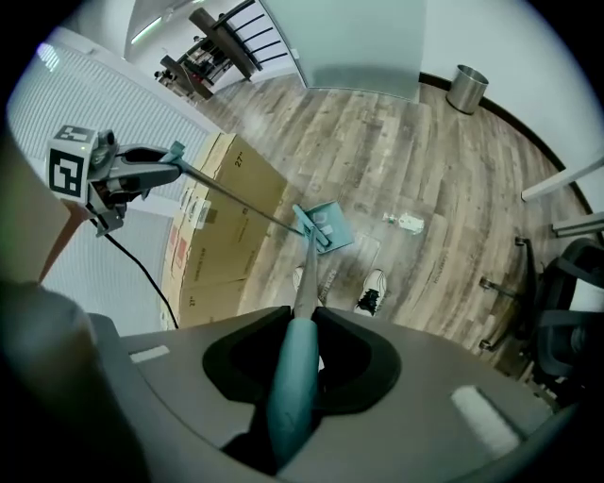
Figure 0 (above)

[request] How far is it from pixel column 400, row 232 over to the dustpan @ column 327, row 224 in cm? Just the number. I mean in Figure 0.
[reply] 37.3
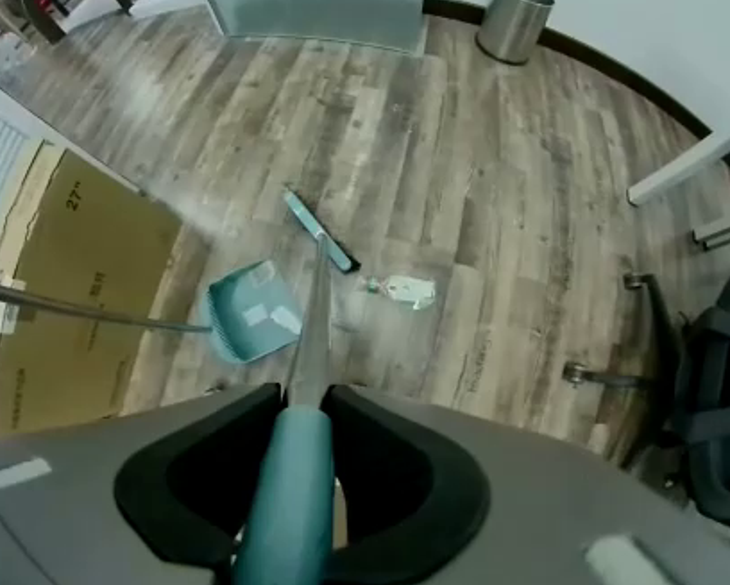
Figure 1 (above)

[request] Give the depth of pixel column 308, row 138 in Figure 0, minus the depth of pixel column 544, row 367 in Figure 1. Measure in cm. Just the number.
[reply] 12.8
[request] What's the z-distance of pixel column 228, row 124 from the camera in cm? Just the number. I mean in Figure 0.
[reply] 125.1
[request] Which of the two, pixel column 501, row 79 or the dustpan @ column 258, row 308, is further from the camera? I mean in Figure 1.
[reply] pixel column 501, row 79
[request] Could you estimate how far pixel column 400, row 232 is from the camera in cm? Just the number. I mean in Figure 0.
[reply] 61.2
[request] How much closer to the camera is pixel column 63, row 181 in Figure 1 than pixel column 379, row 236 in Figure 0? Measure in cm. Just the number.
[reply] 35.6
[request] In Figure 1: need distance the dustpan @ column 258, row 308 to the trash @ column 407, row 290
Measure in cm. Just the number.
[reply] 39.7
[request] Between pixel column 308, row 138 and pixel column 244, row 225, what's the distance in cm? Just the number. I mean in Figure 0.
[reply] 71.7
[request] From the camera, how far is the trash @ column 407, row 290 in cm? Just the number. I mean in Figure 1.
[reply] 69.3
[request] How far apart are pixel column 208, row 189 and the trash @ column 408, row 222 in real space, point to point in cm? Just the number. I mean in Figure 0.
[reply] 85.9
